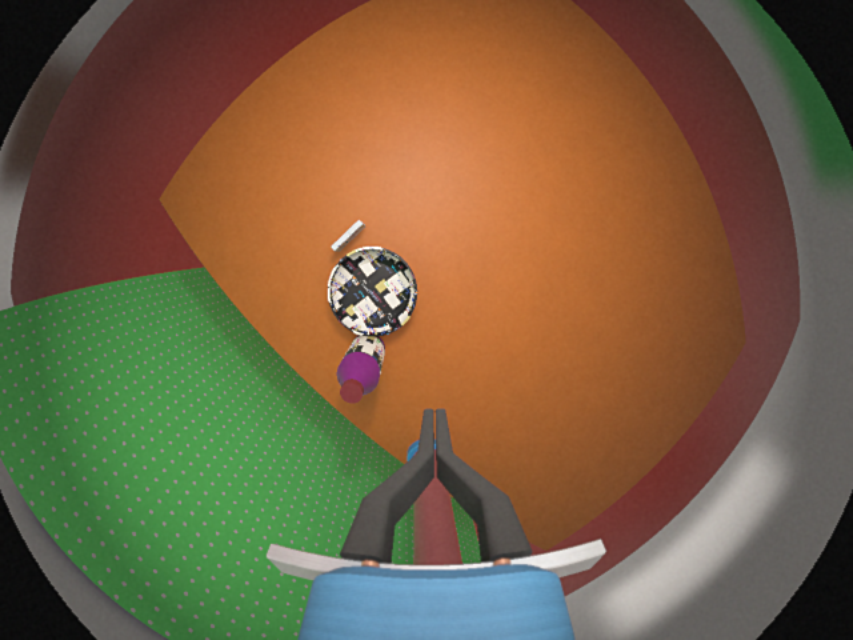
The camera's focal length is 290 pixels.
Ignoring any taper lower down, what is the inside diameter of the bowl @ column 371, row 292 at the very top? about 14.4 cm
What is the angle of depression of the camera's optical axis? about 76°
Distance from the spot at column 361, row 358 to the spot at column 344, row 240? about 19.2 cm
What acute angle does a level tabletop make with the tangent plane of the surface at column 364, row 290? about 0°
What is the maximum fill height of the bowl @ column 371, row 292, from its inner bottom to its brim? about 3.1 cm
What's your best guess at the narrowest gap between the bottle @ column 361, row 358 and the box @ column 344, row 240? about 15.5 cm
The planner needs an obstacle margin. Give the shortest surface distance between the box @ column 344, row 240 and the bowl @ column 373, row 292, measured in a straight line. about 1.7 cm
